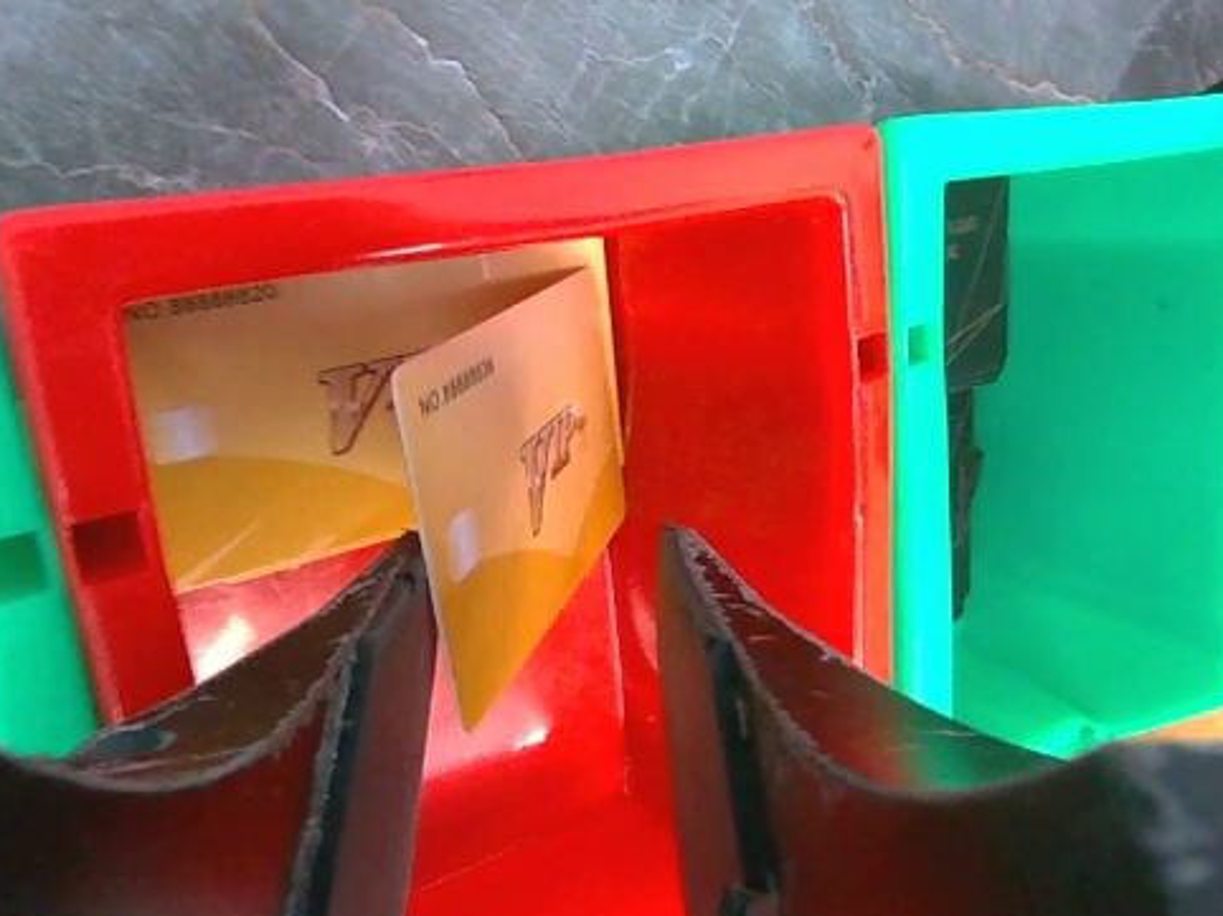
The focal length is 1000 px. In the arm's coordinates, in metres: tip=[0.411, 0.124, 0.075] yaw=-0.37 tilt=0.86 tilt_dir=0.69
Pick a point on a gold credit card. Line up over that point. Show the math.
Gold credit card: at (506, 412)
Spot straight below the gripper: (516, 546)
Error right in the image: about 0.000 m
Error up in the image: about 0.022 m
Image right, in the arm's axes = (cos(yaw), sin(yaw)) = (cos(-0.37), sin(-0.37)) = (0.932, -0.362)
Image up, in the arm's axes = (-sin(yaw), cos(yaw)) = (0.362, 0.932)
Move = error right * image right + error up * image up = 0.000 * (0.932, -0.362) + 0.022 * (0.362, 0.932) = (0.008, 0.021) m
Target = tip + move = (0.411, 0.124) + (0.008, 0.021) = (0.419, 0.145) m
Length of the move = sqrt(0.008^2 + 0.021^2) = 0.022 m
Lined up before moving (within 0.02 m)? 0.022 >= 0.02, so no
